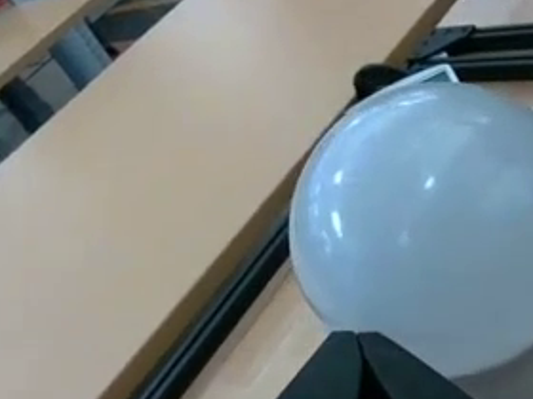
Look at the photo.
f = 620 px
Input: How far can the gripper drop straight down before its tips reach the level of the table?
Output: 11.1 inches
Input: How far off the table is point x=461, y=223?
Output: 11.2 inches
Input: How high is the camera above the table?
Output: 14.4 inches
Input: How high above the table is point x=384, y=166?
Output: 11.6 inches
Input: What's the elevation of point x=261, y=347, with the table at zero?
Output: 0.0 inches
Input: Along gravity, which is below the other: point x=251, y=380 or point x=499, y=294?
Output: point x=251, y=380
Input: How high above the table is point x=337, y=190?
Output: 11.6 inches
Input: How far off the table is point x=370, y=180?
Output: 11.6 inches
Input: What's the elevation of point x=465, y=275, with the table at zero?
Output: 10.9 inches
